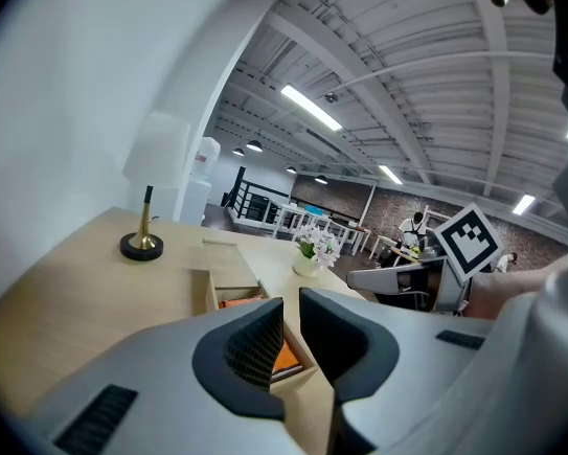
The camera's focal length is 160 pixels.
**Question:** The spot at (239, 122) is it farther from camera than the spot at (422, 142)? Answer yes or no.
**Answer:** Yes

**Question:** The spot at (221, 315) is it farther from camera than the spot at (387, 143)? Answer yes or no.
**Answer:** No

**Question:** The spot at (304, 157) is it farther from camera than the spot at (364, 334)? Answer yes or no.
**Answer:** Yes

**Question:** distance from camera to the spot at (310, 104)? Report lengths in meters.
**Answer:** ~1.79 m

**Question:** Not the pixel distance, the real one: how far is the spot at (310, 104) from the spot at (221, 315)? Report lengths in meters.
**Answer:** ~2.48 m

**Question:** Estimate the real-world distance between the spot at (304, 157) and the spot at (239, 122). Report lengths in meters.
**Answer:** ~2.40 m

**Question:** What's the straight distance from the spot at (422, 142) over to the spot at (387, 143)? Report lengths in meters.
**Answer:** ~0.78 m

